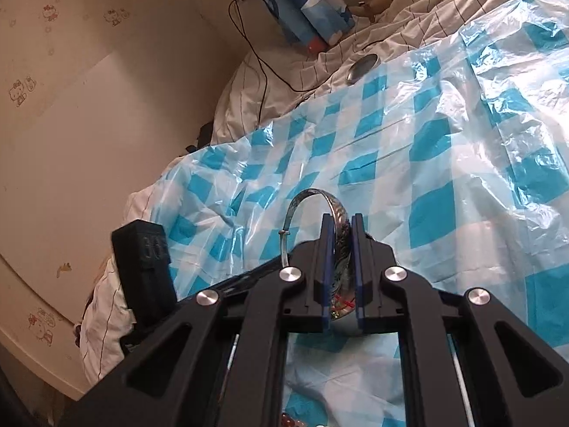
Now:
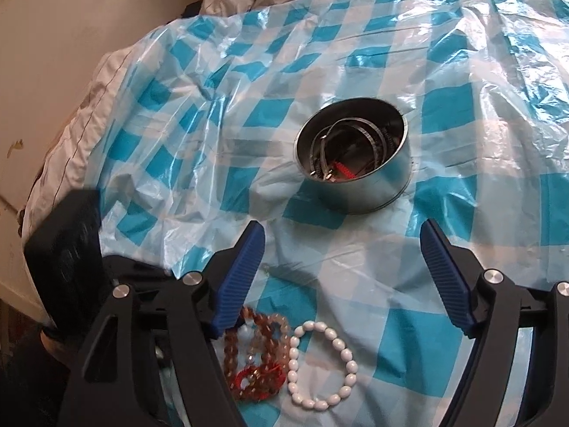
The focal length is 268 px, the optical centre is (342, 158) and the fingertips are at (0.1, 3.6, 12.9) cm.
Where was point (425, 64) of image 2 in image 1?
[409, 167]
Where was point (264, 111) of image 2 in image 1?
[276, 242]
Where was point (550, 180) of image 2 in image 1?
[537, 280]
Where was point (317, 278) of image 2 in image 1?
[323, 395]
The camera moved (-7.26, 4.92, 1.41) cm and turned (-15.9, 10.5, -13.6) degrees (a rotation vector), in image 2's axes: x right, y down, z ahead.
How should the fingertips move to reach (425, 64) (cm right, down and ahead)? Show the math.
In image 1: (409, 167)
Lens distortion: too large to triangulate
Estimated depth ≈ 30.2 cm
Right of the camera ≈ 10.1 cm
Down from the camera ≈ -11.5 cm
From the fingertips = (right, down, depth) - fingertips = (10.1, -11.5, 30.2) - (0.1, 3.6, 12.9) = (10.0, -15.1, 17.3) cm
Between the fingers? no
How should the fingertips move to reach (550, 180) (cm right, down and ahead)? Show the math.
In image 1: (537, 280)
Lens distortion: too large to triangulate
Estimated depth ≈ 15.9 cm
Right of the camera ≈ 15.9 cm
Down from the camera ≈ 1.7 cm
From the fingertips = (right, down, depth) - fingertips = (15.9, 1.7, 15.9) - (0.1, 3.6, 12.9) = (15.8, -1.9, 3.0) cm
Between the fingers? no
